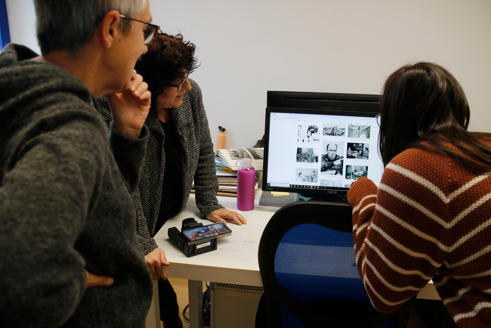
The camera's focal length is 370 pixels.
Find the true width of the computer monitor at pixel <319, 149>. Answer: roughly 1.5ft
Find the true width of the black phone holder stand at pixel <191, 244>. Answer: roughly 0.4ft
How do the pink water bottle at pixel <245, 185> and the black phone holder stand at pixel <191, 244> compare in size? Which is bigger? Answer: That's the pink water bottle.
